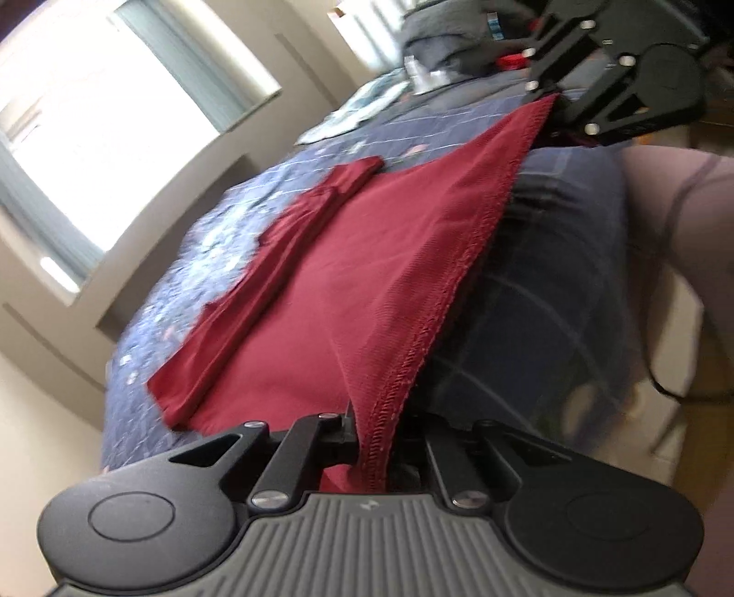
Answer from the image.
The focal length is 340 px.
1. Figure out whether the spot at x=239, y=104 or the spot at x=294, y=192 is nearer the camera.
the spot at x=294, y=192
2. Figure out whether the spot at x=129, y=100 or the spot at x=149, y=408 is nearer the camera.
the spot at x=149, y=408
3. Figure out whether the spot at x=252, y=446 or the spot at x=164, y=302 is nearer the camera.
the spot at x=252, y=446
